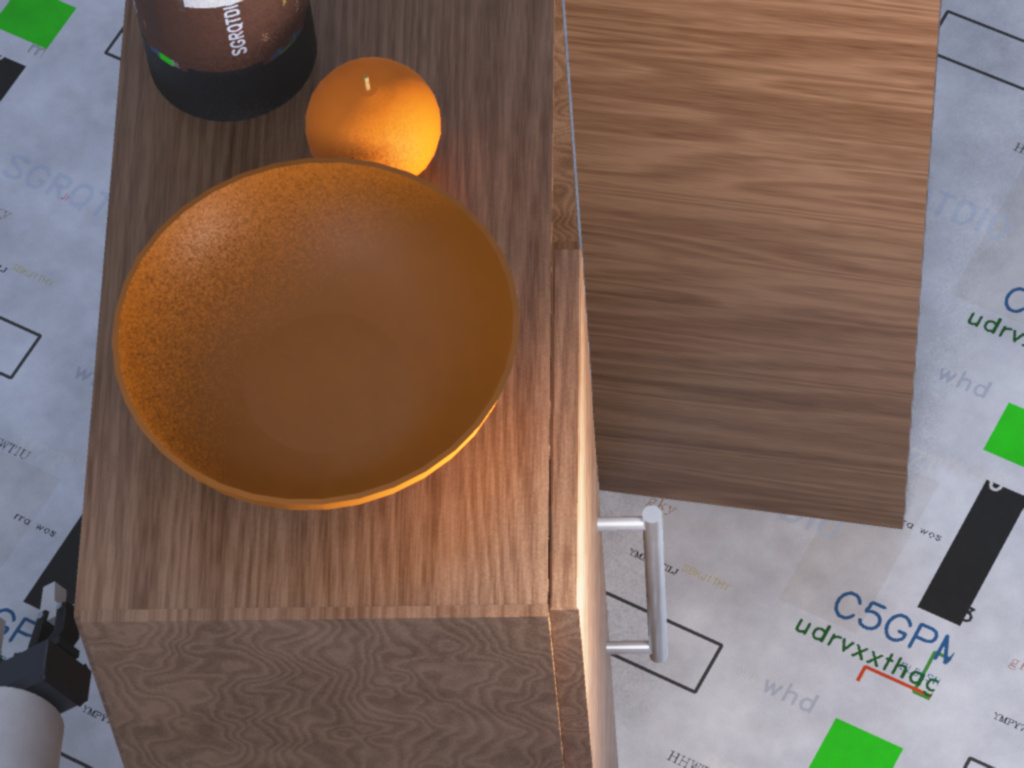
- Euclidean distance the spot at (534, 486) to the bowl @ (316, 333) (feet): 0.5
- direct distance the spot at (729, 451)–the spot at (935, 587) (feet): 0.5
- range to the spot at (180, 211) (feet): 6.0
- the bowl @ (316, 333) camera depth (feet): 6.1
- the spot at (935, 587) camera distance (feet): 8.1
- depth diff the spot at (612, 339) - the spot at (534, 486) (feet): 1.7
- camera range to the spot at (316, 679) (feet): 6.0
